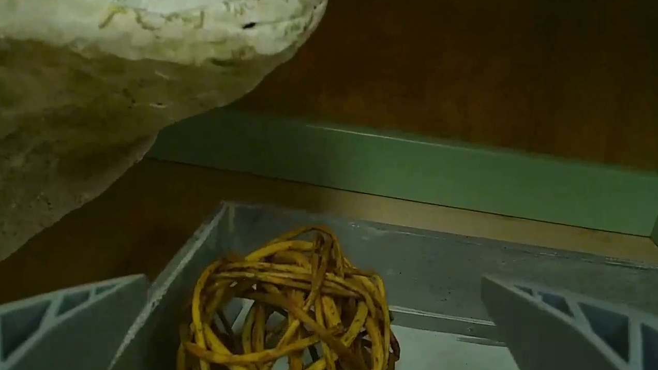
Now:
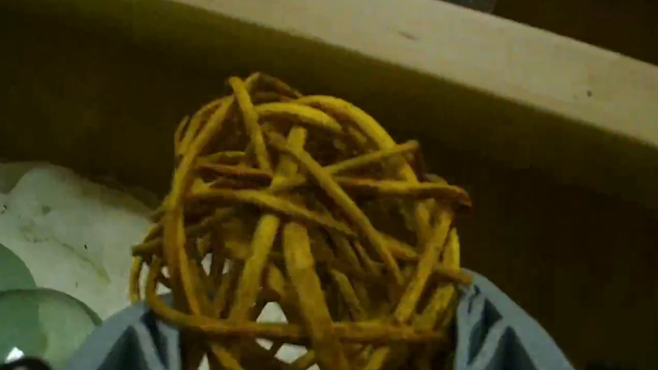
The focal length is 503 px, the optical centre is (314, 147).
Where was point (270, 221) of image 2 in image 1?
moved
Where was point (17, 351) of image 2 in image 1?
out of view
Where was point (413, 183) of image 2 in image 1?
moved
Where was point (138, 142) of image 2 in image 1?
out of view
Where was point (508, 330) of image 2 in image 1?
on the gripper
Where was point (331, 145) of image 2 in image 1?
moved
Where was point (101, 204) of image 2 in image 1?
out of view
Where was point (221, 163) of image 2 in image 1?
moved
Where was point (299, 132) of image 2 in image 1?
moved
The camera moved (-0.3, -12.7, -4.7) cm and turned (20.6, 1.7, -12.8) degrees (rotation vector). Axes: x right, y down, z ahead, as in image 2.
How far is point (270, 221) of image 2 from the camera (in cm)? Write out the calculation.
In image 1: it moved, so can't triangulate
Depth by eye: about 9.8 cm
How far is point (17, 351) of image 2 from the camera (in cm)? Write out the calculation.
In image 1: out of view, so can't triangulate
Depth by eye: about 22.2 cm
